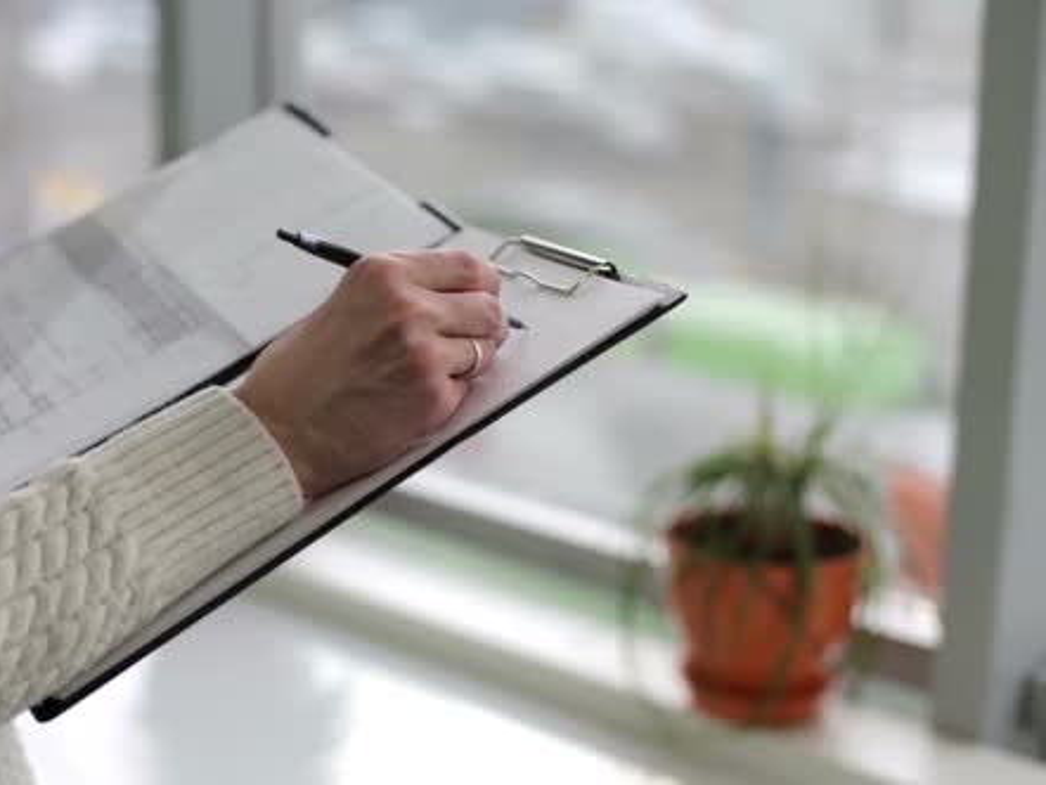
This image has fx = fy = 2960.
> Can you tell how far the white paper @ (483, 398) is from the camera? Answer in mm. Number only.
1161
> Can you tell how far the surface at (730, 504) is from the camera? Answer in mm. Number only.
1812
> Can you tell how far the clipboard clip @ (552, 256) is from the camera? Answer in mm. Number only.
1249
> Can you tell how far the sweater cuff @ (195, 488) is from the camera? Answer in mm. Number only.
1136
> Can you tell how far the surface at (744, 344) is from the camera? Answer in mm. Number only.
2447
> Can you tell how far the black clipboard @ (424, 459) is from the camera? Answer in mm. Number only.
1143
